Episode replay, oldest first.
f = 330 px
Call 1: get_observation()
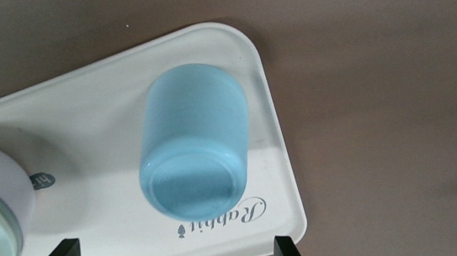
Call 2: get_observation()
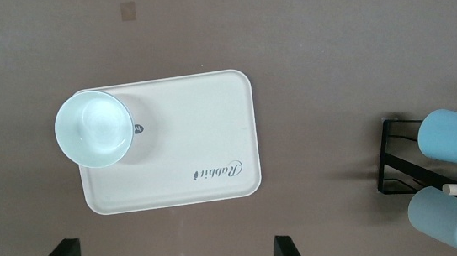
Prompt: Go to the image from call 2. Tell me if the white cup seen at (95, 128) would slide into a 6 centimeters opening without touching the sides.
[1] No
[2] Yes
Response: 1

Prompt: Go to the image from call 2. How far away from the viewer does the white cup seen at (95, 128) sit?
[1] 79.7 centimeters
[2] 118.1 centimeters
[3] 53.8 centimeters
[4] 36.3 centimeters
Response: 3

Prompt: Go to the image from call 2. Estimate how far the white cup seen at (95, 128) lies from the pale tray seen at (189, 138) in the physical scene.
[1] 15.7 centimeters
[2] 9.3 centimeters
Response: 1

